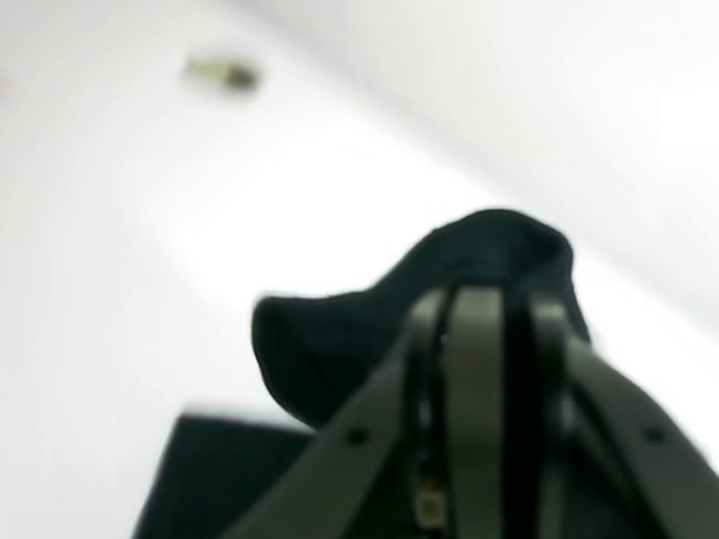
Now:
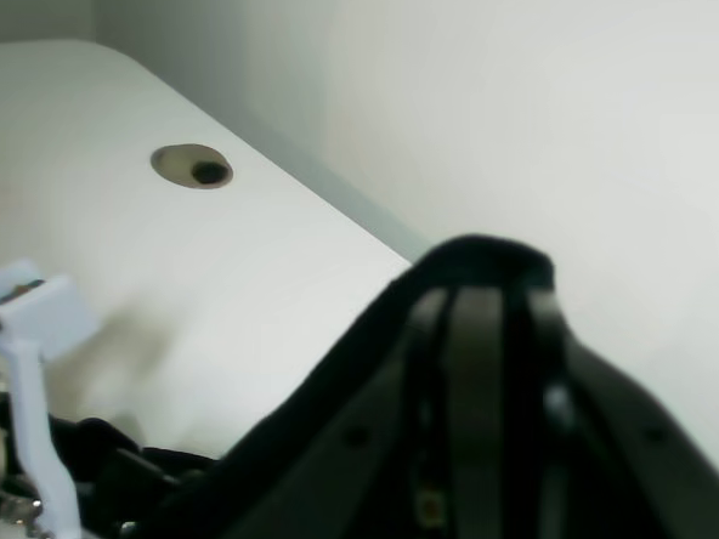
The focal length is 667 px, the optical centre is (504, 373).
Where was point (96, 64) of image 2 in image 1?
out of view
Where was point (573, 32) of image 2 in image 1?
out of view
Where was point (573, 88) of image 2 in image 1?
out of view
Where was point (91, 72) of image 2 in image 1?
out of view
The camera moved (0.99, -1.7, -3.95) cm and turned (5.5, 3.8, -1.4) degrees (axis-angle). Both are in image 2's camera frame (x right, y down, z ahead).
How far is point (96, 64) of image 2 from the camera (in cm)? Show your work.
Same point in image 1: out of view, so can't triangulate
Depth: about 64.5 cm
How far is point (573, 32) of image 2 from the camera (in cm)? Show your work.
Same point in image 1: out of view, so can't triangulate
Depth: about 56.5 cm
